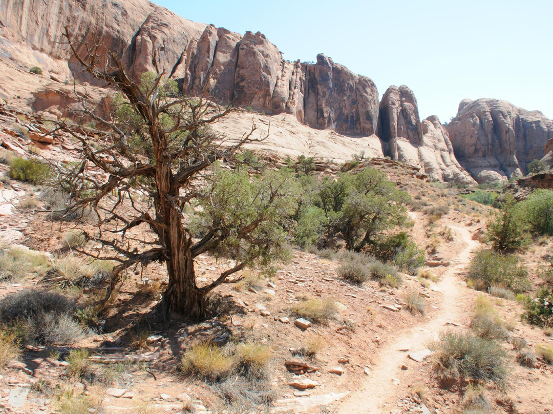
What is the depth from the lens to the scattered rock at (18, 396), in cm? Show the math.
Edges: (21, 387), (14, 407)
Actual size parallel to the image plane ≈ 21.2 cm
Apparent size = √((21 - 14)² + (407 - 387)²) = 21 px
Focal length ≈ 290 px
Depth = focal length × actual size / apparent size = 290 × 21.2 / 21 = 292.8 cm
